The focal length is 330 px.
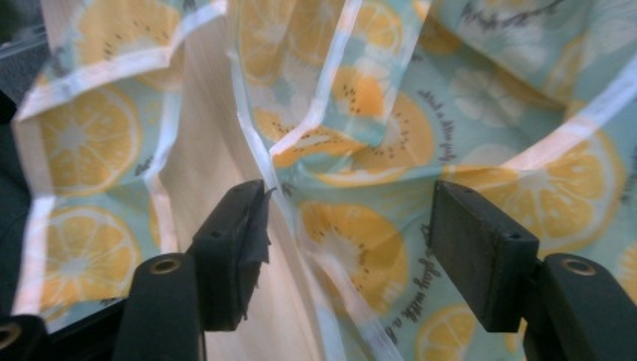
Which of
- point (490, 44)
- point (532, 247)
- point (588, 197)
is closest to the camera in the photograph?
point (532, 247)

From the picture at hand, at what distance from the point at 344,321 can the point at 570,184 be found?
0.09m

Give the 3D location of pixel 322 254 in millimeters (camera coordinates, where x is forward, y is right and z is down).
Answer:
(119, 2, 27)

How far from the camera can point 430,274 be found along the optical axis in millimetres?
112

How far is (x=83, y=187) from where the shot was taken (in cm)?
15.8

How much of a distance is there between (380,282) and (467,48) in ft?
0.39

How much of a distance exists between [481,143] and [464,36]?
0.05m

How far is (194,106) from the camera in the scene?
169 mm

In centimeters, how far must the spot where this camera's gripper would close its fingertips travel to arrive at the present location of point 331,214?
0.9

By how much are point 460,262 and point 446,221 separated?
1.2cm

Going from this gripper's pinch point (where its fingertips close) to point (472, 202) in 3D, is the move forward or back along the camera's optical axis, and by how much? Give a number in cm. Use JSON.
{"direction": "back", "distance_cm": 2.6}

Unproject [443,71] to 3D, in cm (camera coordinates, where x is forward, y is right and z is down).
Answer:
(16.3, 6.3, -5.5)

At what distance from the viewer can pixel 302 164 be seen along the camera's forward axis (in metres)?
0.12

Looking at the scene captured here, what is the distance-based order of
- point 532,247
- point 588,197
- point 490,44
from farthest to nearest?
point 490,44
point 588,197
point 532,247

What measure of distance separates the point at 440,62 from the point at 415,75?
14 millimetres

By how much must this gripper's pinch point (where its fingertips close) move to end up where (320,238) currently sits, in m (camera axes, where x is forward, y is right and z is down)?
(0.006, -0.008, 0.015)

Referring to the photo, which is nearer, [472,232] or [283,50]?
[472,232]

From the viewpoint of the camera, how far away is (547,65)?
0.13 meters

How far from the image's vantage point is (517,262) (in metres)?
0.07

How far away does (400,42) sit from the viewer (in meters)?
0.13

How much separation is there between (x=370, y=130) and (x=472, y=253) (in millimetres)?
66

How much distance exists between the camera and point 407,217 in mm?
119

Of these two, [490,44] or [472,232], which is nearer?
[472,232]

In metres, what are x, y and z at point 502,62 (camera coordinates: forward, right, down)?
(0.147, 0.084, -0.053)

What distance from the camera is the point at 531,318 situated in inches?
2.74

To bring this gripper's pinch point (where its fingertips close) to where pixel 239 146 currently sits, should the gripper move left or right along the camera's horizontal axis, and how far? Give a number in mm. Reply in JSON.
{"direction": "left", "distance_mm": 48}
